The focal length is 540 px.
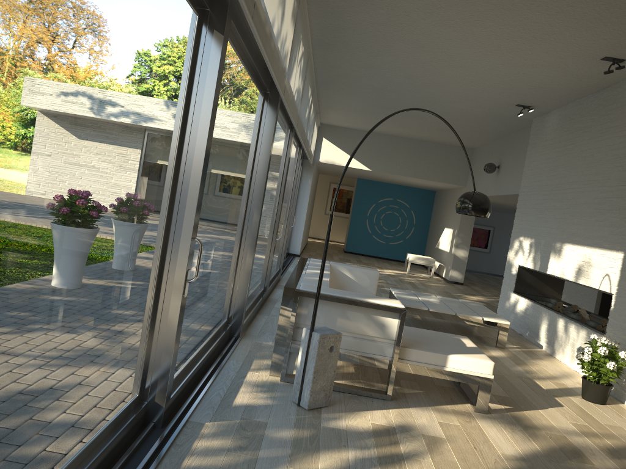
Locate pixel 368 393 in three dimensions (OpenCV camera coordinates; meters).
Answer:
(0.38, 1.14, 3.72)

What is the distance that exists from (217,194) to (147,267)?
3.11 feet

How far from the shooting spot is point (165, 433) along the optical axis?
2.66 metres

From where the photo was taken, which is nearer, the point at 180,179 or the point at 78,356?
the point at 78,356

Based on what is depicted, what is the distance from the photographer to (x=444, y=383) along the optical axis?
4.36 meters

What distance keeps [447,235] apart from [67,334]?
12099 millimetres

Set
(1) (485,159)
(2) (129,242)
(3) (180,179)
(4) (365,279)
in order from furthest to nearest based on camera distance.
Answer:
(1) (485,159), (4) (365,279), (3) (180,179), (2) (129,242)

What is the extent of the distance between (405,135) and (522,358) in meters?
6.96

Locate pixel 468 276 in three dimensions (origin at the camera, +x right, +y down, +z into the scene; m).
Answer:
(4.21, 1.34, 14.68)

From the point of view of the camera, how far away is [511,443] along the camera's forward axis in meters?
3.33

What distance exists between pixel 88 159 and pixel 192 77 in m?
1.09

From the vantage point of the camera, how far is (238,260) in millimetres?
4612

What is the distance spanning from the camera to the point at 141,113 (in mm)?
2125

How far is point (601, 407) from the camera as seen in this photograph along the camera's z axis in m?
4.45

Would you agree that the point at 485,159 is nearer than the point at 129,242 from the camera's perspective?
No

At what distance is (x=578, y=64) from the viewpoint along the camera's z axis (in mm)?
5374

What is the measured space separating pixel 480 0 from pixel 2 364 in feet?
13.7

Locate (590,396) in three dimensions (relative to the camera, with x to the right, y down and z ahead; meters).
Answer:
(2.32, 1.41, 4.52)

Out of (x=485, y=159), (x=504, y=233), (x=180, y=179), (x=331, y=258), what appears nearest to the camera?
(x=180, y=179)

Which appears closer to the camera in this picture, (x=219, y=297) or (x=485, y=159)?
(x=219, y=297)

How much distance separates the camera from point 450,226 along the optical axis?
12962 mm

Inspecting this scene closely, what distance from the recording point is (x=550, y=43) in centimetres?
494

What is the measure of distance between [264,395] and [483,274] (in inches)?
557
